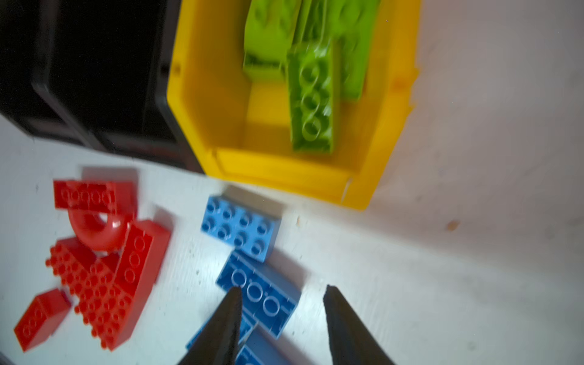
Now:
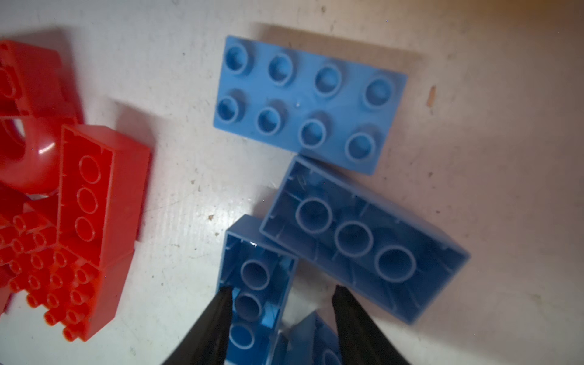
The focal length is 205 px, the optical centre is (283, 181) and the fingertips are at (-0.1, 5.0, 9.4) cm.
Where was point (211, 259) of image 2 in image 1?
[195, 298]
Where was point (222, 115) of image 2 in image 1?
[203, 228]
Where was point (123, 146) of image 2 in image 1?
[158, 232]
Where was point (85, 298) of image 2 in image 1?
[120, 319]
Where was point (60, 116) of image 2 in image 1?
[127, 213]
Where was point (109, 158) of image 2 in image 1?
[150, 239]
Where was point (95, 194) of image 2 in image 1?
[139, 257]
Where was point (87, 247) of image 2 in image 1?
[129, 286]
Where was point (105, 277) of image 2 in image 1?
[133, 306]
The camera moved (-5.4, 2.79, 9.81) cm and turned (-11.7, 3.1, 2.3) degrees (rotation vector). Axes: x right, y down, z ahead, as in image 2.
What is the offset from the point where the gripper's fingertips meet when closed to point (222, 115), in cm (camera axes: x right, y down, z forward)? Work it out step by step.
Match in image 1: (203, 228)
Lens distortion: small, but non-square pixels can throw off triangulation
Depth: about 7.7 cm
Right of the camera: about -2.3 cm
Down from the camera: about -2.3 cm
Offset = (right, down, depth) - fingertips = (-2.3, -2.3, 7.7) - (-0.1, 5.0, 9.4) = (-2.2, -7.3, -1.7) cm
If I closed now, would that point be between the fingertips? no
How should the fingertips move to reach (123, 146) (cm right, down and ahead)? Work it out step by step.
Match in image 1: (158, 232)
Lens distortion: small, but non-square pixels can throw off triangulation
Depth: about 9.8 cm
Right of the camera = (x - centre x) * depth / focal length = (123 - 283) * 9.8 / 205 = -7.6 cm
Down from the camera = (y - centre y) * depth / focal length = (146 - 181) * 9.8 / 205 = -1.7 cm
Offset = (right, down, depth) - fingertips = (-7.6, -1.7, 9.8) - (-0.1, 5.0, 9.4) = (-7.5, -6.7, 0.4) cm
If I closed now, would that point be between the fingertips? no
